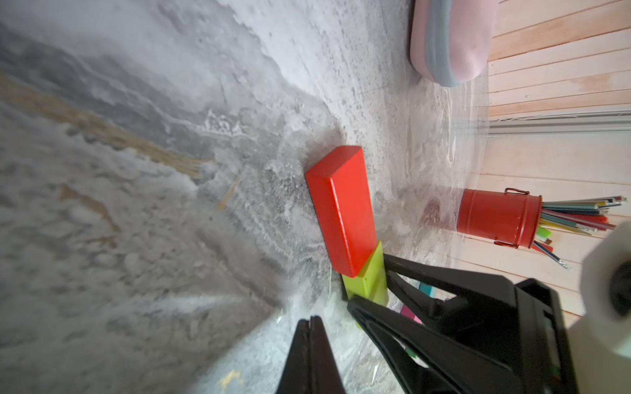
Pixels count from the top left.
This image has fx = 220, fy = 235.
If we only count the gripper's forward direction, how far is the short red block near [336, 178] from the fingertips in centimetres? The gripper's remaining advance to be level with the short red block is 2.3 cm.
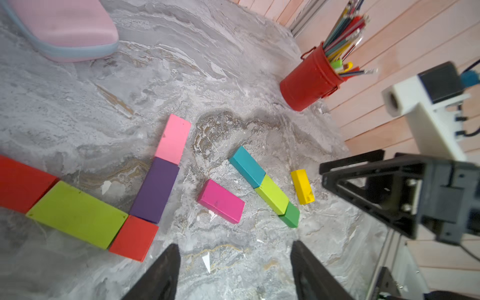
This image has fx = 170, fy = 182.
If we only count the gripper's forward direction, how far is the green cube near [290, 218] from the fingertips in centimetres? The gripper's remaining advance to be level with the green cube near [290, 218] is 13.7 cm.
